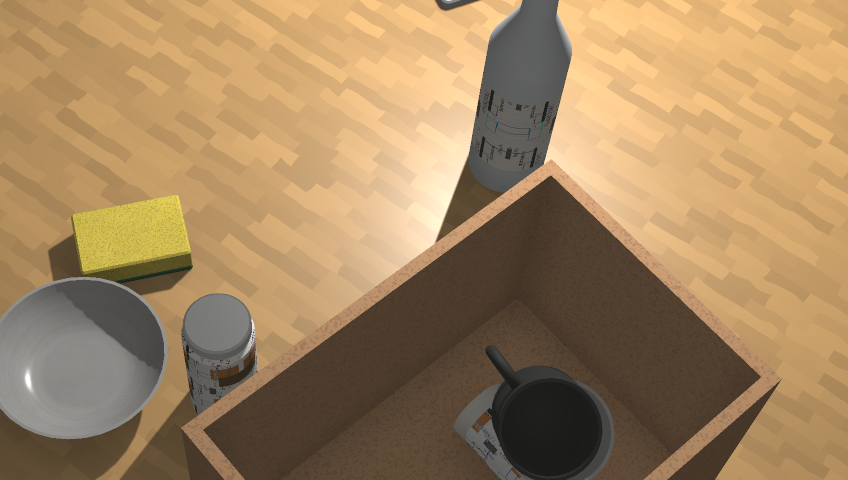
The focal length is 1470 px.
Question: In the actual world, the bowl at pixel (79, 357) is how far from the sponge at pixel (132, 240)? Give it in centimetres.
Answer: approx 12 centimeters

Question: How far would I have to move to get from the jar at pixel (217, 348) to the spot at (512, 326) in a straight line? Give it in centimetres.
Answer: It comes to 32 centimeters.

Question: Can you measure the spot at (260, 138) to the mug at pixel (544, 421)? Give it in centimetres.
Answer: approx 44 centimeters

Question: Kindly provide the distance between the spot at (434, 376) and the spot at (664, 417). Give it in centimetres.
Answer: I get 21 centimeters.

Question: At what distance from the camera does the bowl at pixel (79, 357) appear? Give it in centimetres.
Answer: Approximately 134 centimeters.

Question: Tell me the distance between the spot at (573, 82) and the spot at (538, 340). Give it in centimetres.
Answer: I get 31 centimeters.

